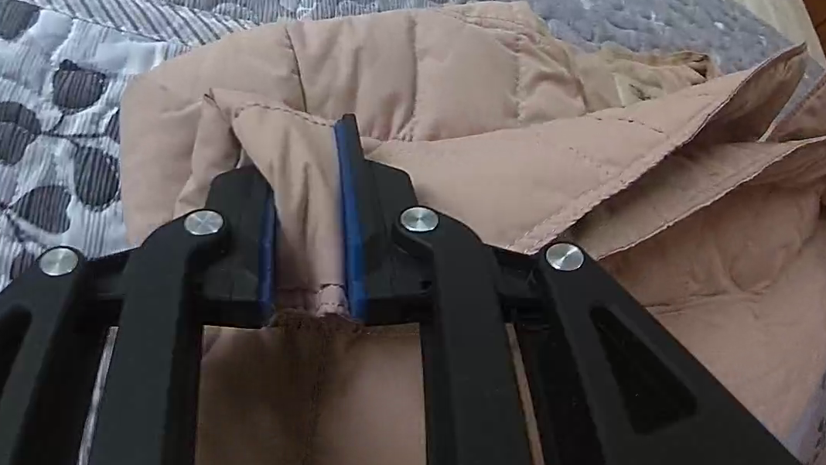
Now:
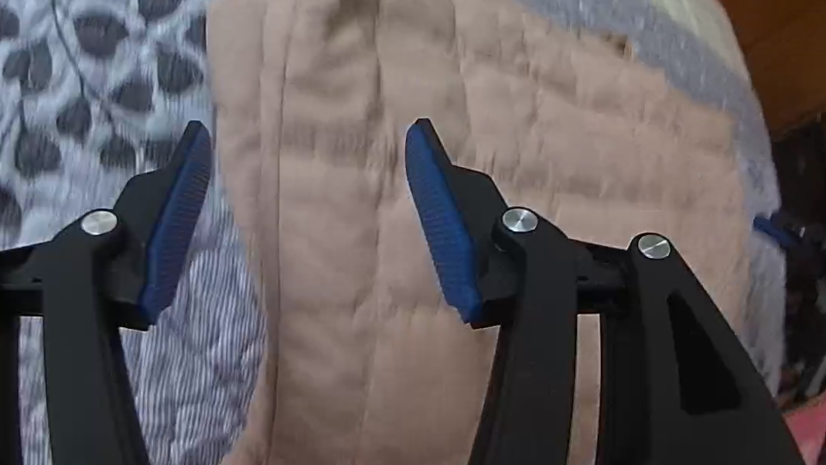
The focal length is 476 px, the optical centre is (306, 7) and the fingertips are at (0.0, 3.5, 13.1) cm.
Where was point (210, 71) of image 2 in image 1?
[123, 162]
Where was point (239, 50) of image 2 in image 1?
[161, 133]
